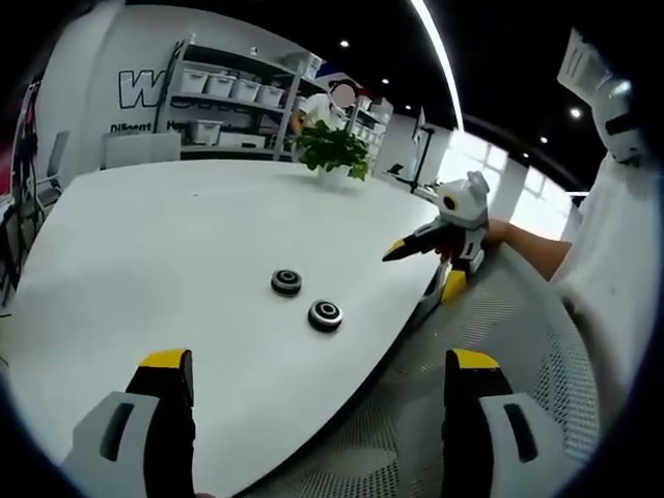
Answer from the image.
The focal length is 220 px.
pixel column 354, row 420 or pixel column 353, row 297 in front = pixel column 354, row 420
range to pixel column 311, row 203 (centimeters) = 70
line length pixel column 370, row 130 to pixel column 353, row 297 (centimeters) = 450
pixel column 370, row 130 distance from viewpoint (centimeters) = 393
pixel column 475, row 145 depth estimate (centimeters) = 420
